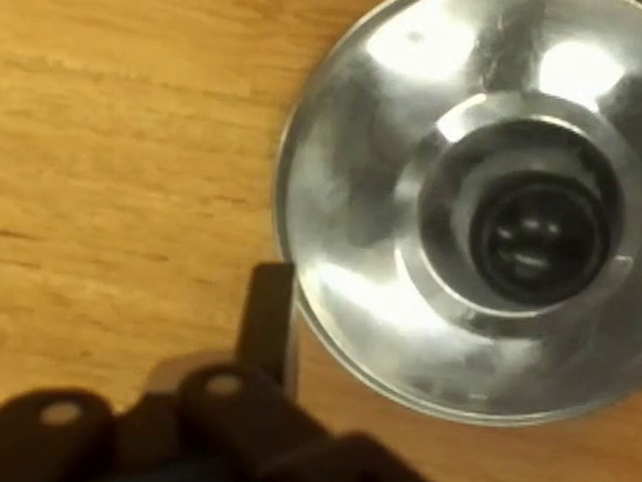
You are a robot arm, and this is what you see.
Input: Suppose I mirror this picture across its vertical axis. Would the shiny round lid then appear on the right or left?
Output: left
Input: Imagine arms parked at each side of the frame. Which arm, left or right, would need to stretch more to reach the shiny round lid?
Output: left
